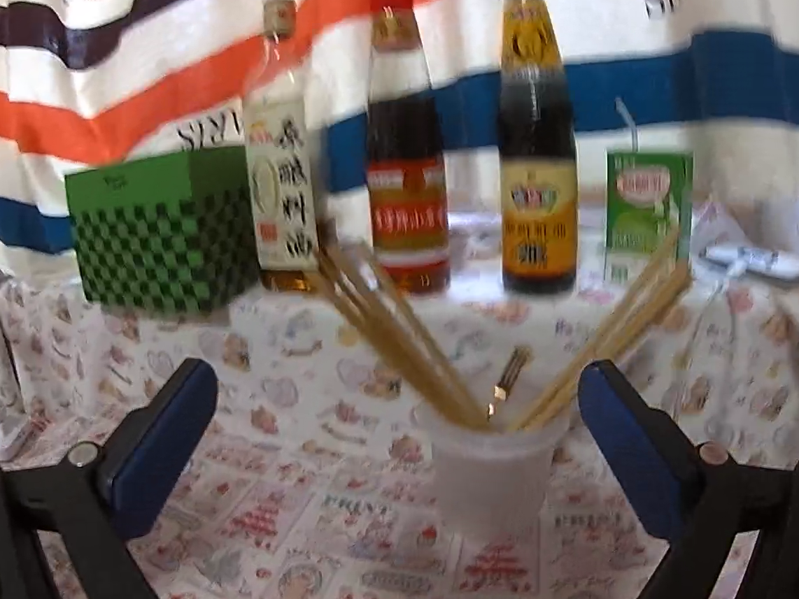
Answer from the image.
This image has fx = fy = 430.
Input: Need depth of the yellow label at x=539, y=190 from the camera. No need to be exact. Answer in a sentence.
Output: It's 285 mm away.
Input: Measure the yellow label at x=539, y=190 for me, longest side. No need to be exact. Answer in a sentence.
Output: It's about 84 mm long.
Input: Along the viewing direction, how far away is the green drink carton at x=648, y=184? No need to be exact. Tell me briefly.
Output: About 278 mm from the camera.
